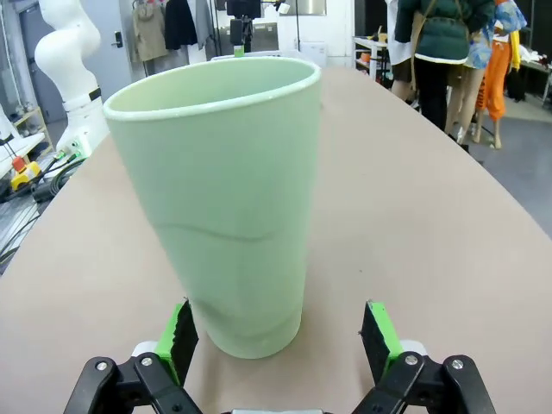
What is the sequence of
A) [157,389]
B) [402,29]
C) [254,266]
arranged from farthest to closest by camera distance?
[402,29] → [254,266] → [157,389]

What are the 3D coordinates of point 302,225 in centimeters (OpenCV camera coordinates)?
(1.1, 0.3, 13.2)

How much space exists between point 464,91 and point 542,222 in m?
1.022

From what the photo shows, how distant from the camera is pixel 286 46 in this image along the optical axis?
11.639 feet

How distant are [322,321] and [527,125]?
4.015 metres

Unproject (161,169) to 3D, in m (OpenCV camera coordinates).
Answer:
(-0.035, -0.015, 0.091)

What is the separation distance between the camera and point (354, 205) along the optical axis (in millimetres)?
307

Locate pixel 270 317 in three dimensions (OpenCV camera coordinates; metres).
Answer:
(-0.003, 0.051, 0.156)

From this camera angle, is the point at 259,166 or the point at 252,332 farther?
the point at 252,332

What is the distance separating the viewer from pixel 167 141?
84 mm

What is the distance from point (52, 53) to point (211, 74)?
27.50 inches

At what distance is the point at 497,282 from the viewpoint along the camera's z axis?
0.211 metres

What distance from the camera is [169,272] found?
251 millimetres

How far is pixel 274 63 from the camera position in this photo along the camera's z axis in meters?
0.135

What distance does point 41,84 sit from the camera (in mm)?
3371

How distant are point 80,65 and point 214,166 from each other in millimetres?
809

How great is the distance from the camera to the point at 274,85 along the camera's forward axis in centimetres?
14.0

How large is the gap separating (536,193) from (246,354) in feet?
8.004

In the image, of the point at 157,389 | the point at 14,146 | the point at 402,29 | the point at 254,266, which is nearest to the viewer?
the point at 157,389

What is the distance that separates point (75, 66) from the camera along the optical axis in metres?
0.602

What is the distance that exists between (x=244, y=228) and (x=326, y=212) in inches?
7.84

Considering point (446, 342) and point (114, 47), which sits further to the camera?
point (114, 47)

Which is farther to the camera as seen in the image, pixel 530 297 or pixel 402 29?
pixel 402 29
